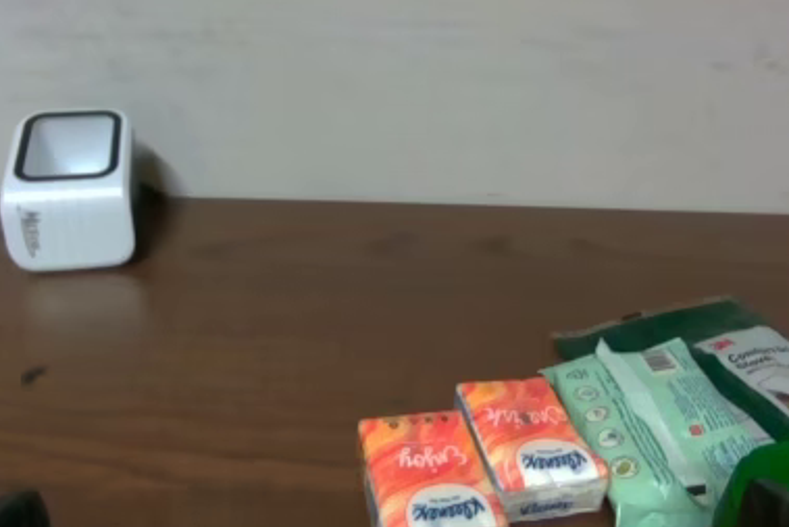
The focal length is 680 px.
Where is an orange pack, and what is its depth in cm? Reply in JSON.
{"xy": [436, 509], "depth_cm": 28.0}
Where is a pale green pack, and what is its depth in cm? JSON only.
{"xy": [671, 436], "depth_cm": 32.3}
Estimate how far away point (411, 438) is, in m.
0.314
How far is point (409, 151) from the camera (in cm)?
60.0
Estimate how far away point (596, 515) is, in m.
0.314
